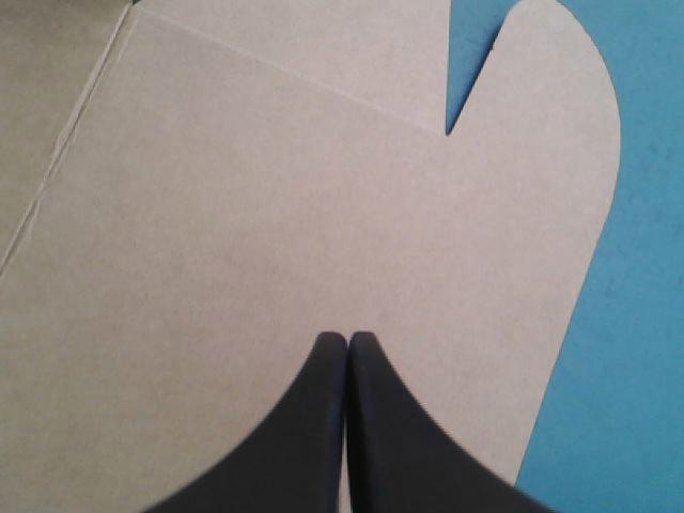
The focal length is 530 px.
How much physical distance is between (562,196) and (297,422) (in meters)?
0.261

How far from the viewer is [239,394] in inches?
10.59

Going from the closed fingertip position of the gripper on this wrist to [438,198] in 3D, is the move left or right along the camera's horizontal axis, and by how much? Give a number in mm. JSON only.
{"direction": "right", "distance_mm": 53}

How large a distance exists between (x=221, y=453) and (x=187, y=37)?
0.218 m

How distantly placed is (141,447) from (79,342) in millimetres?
60

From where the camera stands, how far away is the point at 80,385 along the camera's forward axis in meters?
0.261

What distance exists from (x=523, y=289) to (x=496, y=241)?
3.0 cm

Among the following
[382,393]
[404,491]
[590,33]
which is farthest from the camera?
[590,33]

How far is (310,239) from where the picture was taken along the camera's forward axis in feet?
0.929

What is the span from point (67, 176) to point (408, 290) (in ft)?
0.612

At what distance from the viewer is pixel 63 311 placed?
264 mm

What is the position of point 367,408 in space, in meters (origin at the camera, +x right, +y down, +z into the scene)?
(0.004, 0.029, 0.087)

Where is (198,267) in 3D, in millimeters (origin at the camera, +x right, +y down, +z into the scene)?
(-74, 19, 274)

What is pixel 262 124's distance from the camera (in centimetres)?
28.7

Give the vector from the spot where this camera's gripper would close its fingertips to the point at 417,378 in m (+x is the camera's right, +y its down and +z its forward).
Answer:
(0.039, 0.046, 0.158)

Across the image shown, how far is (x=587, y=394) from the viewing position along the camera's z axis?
0.951 feet

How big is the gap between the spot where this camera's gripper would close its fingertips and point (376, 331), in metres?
0.161

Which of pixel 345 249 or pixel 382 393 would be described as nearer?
pixel 382 393

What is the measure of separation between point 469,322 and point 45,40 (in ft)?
0.883

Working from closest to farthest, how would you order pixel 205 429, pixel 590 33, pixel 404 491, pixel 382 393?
1. pixel 404 491
2. pixel 382 393
3. pixel 205 429
4. pixel 590 33

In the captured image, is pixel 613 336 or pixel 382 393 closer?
pixel 382 393

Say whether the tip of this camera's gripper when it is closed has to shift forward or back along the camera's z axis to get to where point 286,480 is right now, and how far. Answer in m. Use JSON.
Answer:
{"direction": "back", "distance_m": 0.057}

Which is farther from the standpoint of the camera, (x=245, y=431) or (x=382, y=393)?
(x=245, y=431)

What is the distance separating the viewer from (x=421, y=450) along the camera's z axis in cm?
7.4

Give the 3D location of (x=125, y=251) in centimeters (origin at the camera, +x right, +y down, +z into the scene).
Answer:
(-11.0, 1.0, 27.1)

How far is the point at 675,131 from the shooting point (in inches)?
12.32

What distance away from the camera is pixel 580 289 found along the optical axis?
296 millimetres
